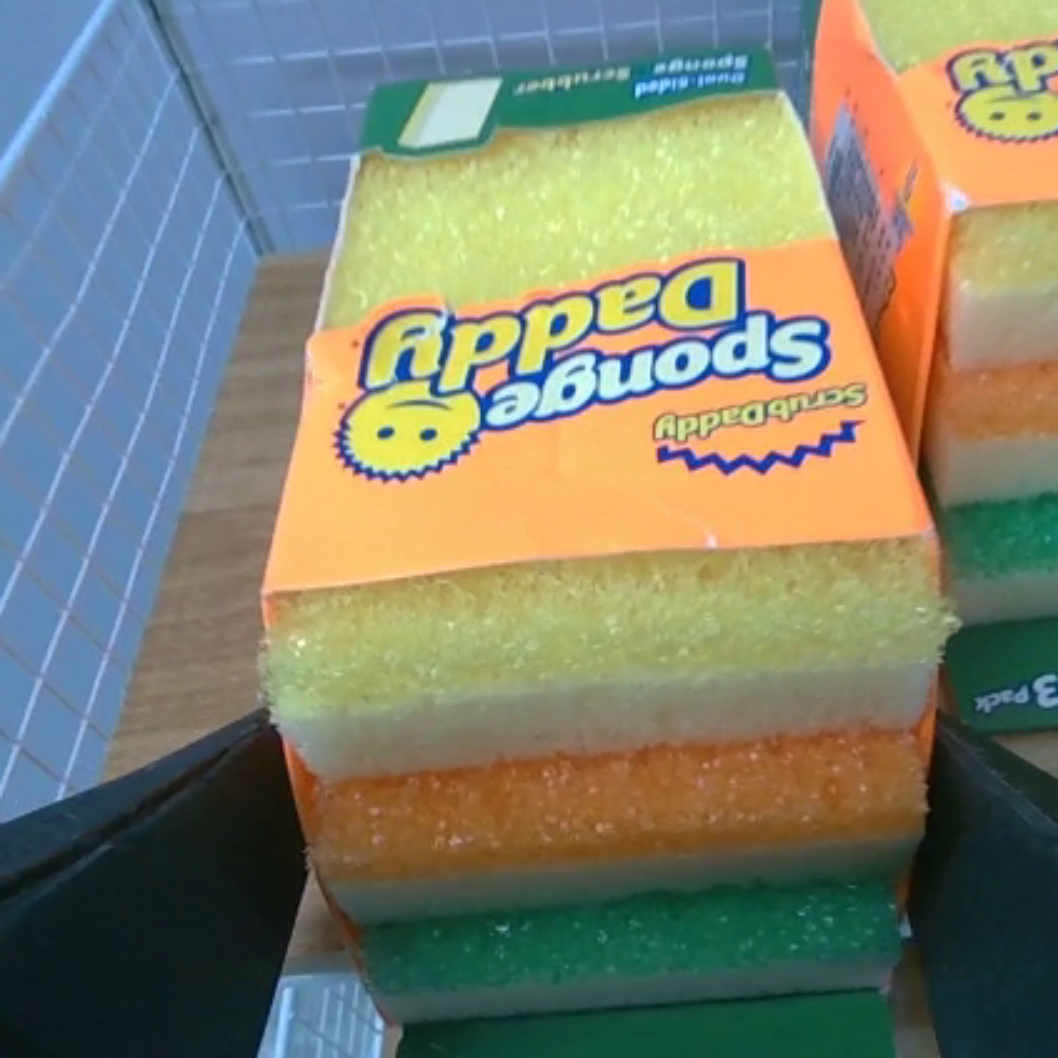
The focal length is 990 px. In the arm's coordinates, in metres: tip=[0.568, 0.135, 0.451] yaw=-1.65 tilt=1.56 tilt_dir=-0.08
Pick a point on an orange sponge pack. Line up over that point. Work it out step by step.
Orange sponge pack: at (604, 478)
Where the gripper would land: (599, 717)
Offset right in the picture: about 0.007 m
Offset up in the picture: about 0.000 m
Picture right, in the arm's axes = (cos(yaw), sin(yaw)) = (cos(-1.65), sin(-1.65)) = (-0.079, -0.997)
Picture up, in the arm's axes = (-sin(yaw), cos(yaw)) = (0.997, -0.079)
Move = offset right * picture right + offset up * picture up = 0.007 * (-0.079, -0.997) + 0.000 * (0.997, -0.079) = (-0.001, -0.007) m
New position = tip + move = (0.568, 0.135) + (-0.001, -0.007) = (0.567, 0.128) m
Distance to move = sqrt((-0.001)^2 + (-0.007)^2) = 0.007 m
Already lined up (within 0.02 m)? 0.007 < 0.02, so yes
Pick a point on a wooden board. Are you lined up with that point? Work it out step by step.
Wooden board: at (228, 501)
Where the gripper would land: (599, 717)
Offset right in the picture: about -0.081 m
Offset up in the picture: about 0.062 m
Picture right, in the arm's axes = (cos(yaw), sin(yaw)) = (cos(-1.65), sin(-1.65)) = (-0.079, -0.997)
Picture up, in the arm's axes = (-sin(yaw), cos(yaw)) = (0.997, -0.079)
Move = offset right * picture right + offset up * picture up = -0.081 * (-0.079, -0.997) + 0.062 * (0.997, -0.079) = (0.068, 0.076) m
New position = tip + move = (0.568, 0.135) + (0.068, 0.076) = (0.636, 0.211) m
Distance to move = sqrt(0.068^2 + 0.076^2) = 0.102 m
Lined up (within 0.02 m)? 0.102 >= 0.02, so no
